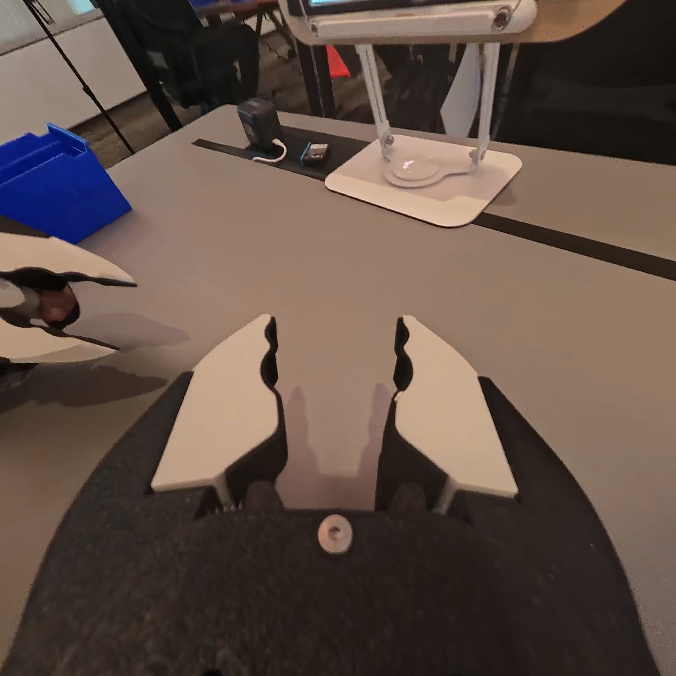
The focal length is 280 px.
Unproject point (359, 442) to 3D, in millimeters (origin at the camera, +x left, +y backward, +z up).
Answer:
(-16, -212, -78)

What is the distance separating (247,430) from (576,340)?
0.864 feet

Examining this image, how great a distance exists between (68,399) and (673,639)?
1.511 feet

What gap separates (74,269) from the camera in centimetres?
19.6

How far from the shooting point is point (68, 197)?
16.41 inches

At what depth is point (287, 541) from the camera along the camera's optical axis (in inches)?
1.89

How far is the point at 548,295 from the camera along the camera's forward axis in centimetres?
25.2

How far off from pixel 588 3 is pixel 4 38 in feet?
17.91

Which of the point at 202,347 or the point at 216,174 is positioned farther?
the point at 216,174

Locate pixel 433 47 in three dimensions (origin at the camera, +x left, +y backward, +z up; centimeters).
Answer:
(-60.0, -178.8, 183.5)

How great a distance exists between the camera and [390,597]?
0.04 metres

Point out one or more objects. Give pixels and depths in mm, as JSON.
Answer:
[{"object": "blue box", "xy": [55, 183], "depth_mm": 398}, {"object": "black charger", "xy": [260, 124], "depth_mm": 487}]

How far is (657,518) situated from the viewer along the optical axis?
160 mm

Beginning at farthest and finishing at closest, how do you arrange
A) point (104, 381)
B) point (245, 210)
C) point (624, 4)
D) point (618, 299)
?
point (624, 4)
point (245, 210)
point (104, 381)
point (618, 299)

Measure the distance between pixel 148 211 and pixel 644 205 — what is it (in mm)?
659

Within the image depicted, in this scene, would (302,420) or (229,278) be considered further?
(229,278)

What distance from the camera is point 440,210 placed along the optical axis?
1.105ft

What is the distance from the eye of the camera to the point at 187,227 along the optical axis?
42.4 cm
